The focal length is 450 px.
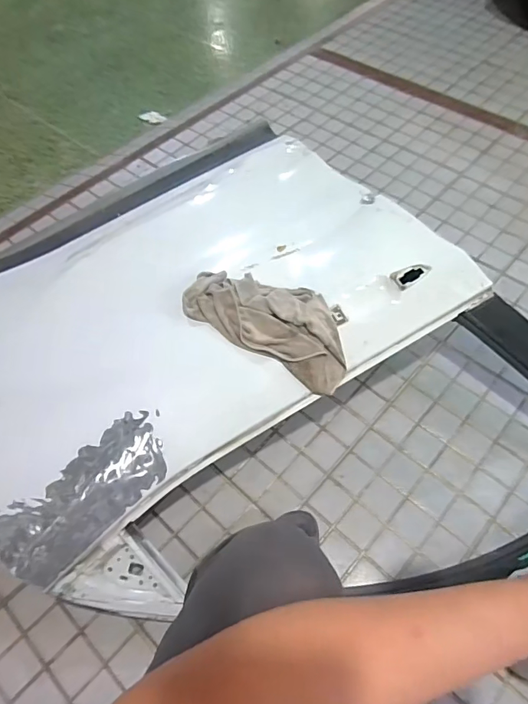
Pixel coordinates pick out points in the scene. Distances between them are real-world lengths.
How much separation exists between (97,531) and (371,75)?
2.106 metres

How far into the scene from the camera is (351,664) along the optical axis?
0.268 m

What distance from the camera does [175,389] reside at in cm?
90.9

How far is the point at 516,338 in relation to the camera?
96.4 cm

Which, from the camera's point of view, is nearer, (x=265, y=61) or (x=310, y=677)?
(x=310, y=677)

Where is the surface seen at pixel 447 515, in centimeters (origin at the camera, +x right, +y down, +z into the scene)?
(38.6, 34.4, 91.9)

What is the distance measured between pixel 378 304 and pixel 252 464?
44.6 centimetres

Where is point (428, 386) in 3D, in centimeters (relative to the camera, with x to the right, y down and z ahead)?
(40.4, 8.6, 108.9)

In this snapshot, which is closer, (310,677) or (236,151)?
(310,677)

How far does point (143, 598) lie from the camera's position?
0.811 metres

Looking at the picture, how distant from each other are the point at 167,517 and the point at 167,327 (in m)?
0.407

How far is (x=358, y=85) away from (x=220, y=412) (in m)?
1.736

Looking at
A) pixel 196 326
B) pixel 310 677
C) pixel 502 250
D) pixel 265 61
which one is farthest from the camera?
pixel 265 61

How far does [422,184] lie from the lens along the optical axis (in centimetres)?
153.7

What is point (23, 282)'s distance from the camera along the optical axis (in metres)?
1.164

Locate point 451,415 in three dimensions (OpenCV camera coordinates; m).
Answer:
(0.441, 0.151, 1.039)

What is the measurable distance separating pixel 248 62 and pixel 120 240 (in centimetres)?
159.6

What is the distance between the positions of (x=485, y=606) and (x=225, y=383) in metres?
0.675

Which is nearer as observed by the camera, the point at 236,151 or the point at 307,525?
the point at 307,525

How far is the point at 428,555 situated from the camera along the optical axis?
0.874 m

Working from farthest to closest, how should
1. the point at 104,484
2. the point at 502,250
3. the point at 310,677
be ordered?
the point at 502,250 → the point at 104,484 → the point at 310,677

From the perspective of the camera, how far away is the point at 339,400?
3.499 feet

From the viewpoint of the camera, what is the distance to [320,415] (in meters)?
1.051
